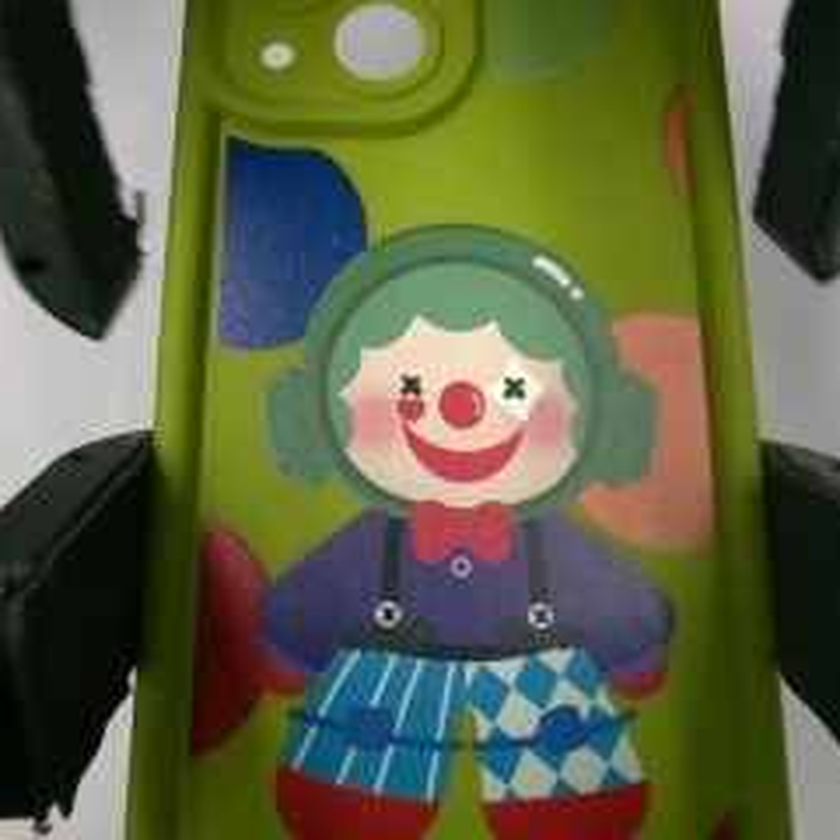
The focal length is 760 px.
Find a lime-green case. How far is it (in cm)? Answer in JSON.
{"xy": [460, 617], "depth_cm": 7.9}
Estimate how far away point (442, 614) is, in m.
0.08
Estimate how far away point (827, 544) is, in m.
0.07
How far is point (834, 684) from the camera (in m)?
0.07
